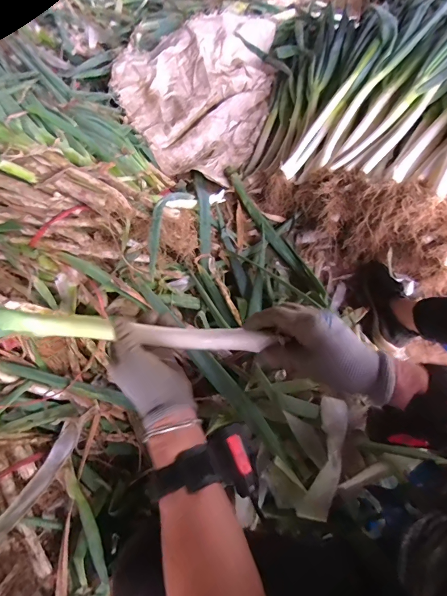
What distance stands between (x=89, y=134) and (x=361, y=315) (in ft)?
2.667

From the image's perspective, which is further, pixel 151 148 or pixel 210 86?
pixel 210 86

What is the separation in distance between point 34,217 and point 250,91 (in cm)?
94.9

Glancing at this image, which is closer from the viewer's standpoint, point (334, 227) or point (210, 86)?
point (334, 227)

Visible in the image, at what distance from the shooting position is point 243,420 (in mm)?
612

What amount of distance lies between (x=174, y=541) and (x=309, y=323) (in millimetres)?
224

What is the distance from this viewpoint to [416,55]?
912 millimetres

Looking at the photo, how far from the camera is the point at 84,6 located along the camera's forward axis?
1347mm

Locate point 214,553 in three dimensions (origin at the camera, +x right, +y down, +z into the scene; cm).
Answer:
(-0.7, 20.8, 27.1)

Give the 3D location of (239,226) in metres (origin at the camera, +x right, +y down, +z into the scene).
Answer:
(0.048, -0.213, 0.982)

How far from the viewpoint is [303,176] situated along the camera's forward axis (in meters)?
0.939

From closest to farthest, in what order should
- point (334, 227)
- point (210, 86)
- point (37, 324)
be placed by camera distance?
1. point (37, 324)
2. point (334, 227)
3. point (210, 86)

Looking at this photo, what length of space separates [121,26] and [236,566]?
5.850 feet

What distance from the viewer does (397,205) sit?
0.721 meters

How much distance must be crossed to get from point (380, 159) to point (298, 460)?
746 millimetres

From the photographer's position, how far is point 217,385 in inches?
24.90

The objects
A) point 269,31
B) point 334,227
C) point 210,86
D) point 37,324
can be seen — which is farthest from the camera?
point 269,31

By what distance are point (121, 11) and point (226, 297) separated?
1.427 meters

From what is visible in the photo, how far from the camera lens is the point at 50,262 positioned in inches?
30.17

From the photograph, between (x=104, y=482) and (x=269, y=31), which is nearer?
(x=104, y=482)

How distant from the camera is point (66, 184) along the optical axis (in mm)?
681

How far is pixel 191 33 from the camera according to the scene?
1187 mm

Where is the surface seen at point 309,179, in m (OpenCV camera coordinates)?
(0.239, -0.329, 0.905)
